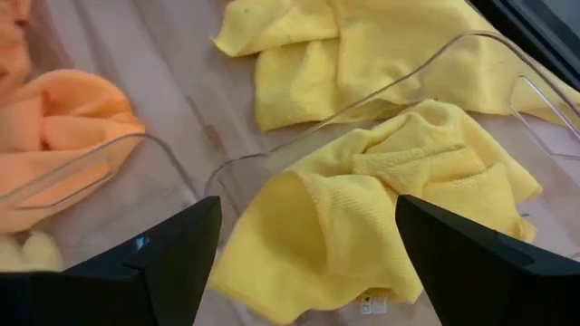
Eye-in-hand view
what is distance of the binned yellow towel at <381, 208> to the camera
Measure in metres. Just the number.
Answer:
0.183
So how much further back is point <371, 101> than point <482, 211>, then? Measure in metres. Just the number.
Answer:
0.101
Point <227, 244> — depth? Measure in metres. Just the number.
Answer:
0.185
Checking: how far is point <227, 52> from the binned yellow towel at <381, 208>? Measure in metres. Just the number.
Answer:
0.247
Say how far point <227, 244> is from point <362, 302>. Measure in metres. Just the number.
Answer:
0.134
